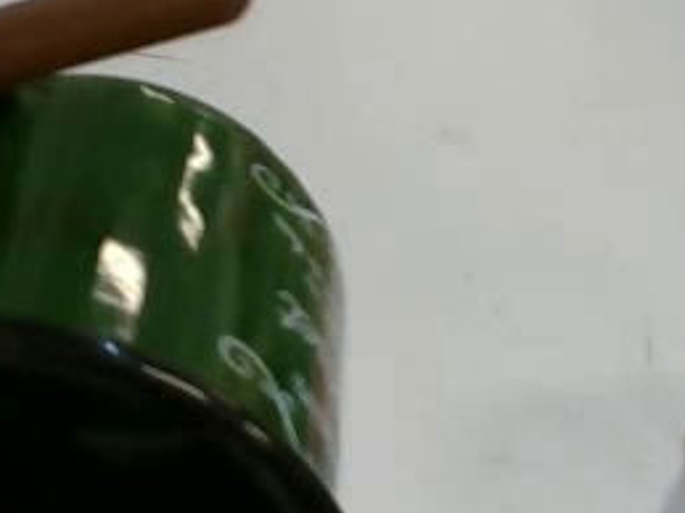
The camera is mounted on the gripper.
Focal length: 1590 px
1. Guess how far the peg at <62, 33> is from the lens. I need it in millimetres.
Approximately 182 mm.
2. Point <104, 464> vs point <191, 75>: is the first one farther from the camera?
No.
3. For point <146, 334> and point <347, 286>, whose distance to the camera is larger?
That would be point <347, 286>.
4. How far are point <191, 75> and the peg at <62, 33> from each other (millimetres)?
Roughly 496 mm in a straight line.
